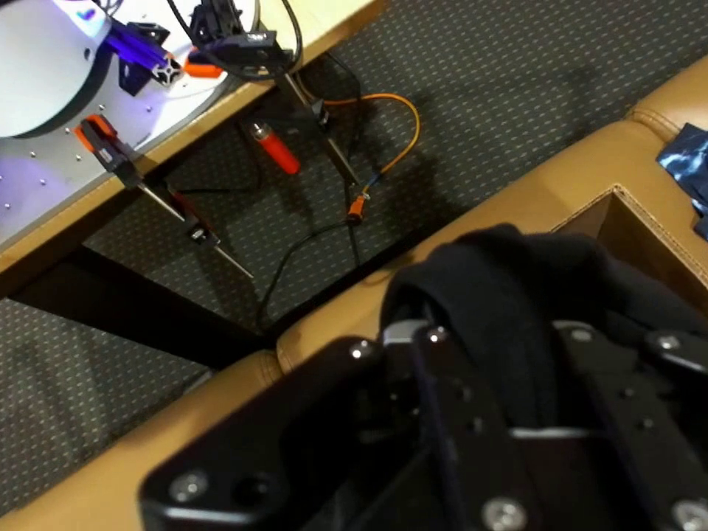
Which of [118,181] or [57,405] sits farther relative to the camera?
[57,405]

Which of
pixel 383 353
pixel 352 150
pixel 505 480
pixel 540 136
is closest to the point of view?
pixel 505 480

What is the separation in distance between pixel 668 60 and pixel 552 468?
4.557 ft

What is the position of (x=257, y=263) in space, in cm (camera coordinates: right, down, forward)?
(-23.3, -0.4, 131.9)

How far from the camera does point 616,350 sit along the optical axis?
121 millimetres

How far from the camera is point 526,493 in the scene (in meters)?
0.07

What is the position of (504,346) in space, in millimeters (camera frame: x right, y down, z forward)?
(38, 21, 137)

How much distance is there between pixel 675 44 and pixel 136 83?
3.943ft

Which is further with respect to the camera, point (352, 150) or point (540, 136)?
point (352, 150)

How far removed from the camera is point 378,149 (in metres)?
1.35

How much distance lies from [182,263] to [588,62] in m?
1.10

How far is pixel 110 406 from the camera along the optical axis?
1.32 metres

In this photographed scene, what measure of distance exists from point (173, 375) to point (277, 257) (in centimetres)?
37.2

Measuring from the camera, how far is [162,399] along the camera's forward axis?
1.29 metres

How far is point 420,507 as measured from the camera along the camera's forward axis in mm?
81

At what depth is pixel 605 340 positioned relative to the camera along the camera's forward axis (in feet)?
0.41

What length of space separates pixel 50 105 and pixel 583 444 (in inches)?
21.43

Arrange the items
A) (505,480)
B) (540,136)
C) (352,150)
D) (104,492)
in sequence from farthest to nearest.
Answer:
(352,150)
(540,136)
(104,492)
(505,480)

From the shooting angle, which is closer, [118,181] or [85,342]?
[118,181]

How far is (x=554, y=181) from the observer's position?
70.2 cm

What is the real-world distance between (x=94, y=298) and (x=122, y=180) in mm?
273

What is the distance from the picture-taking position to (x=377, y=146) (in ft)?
4.43

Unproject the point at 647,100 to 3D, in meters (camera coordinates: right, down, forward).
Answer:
(0.403, -0.226, 0.727)
